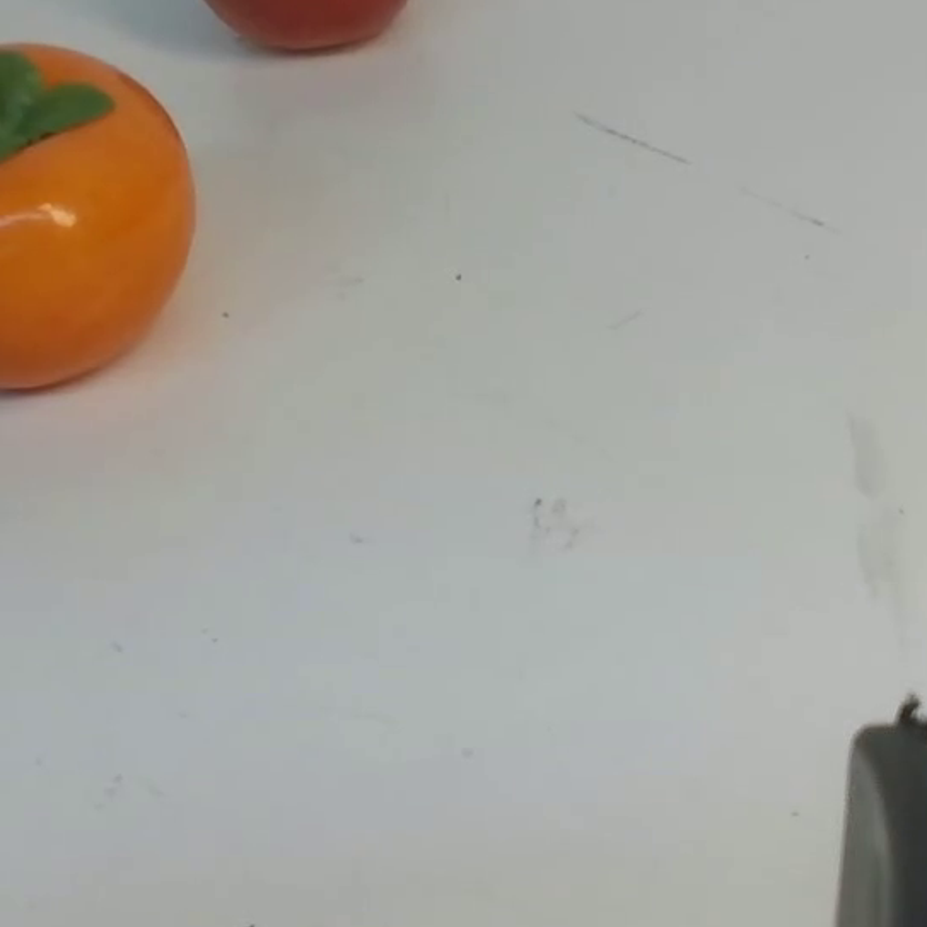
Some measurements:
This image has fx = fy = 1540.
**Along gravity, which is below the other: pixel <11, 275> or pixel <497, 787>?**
pixel <497, 787>

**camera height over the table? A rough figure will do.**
0.23 m

